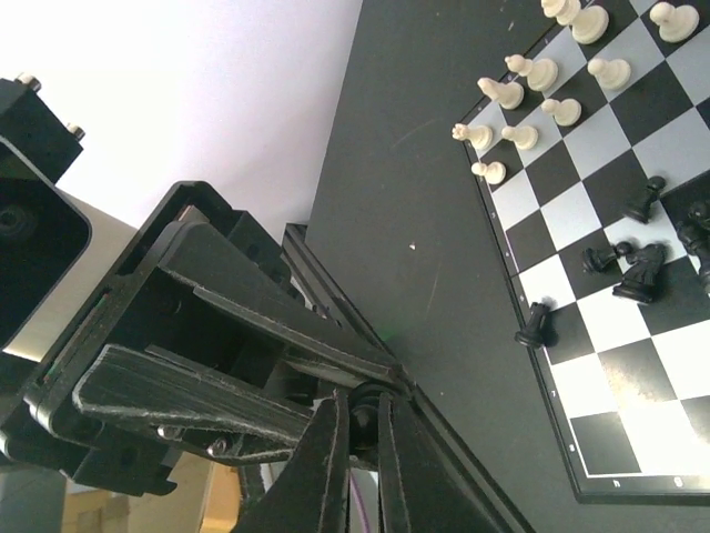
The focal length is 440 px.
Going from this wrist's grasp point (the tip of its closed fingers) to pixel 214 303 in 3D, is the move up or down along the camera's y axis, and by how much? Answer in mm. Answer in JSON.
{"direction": "up", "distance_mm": 23}

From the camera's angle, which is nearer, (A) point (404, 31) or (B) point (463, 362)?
(B) point (463, 362)

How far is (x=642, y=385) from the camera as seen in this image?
0.22 meters

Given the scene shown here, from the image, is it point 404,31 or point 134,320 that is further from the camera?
point 404,31

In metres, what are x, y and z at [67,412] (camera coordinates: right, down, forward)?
(-0.077, 0.039, 0.116)

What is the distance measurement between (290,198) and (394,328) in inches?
13.68

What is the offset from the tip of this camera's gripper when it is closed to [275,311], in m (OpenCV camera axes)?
(-0.024, -0.021, 0.025)

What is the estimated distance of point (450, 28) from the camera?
0.39 meters

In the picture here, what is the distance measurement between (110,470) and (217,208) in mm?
97

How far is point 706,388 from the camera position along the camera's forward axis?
0.653 feet

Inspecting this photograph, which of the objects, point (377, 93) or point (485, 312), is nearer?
point (485, 312)

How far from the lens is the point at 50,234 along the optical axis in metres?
0.11

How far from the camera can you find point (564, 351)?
10.36 inches

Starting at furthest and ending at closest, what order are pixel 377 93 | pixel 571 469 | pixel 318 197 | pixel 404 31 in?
1. pixel 318 197
2. pixel 377 93
3. pixel 404 31
4. pixel 571 469

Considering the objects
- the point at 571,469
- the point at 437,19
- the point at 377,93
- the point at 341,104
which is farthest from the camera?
the point at 341,104

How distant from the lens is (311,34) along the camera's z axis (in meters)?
0.60

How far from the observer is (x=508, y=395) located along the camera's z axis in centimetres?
31.1

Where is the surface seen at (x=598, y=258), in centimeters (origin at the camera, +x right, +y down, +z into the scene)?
(14.0, -0.5, 24.3)

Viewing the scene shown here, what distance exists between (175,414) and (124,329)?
0.108 ft

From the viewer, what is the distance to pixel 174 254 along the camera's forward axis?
0.425 feet

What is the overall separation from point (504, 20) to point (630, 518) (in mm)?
344

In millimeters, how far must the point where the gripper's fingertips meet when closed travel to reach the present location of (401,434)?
26

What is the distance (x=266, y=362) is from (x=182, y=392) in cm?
5.4

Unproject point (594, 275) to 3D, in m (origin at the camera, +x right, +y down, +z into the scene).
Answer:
(0.140, 0.005, 0.248)

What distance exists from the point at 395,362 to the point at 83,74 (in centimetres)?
58.9

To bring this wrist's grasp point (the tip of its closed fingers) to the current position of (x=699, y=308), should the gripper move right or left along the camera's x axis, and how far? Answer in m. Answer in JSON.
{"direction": "right", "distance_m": 0.162}

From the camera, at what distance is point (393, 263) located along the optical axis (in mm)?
452
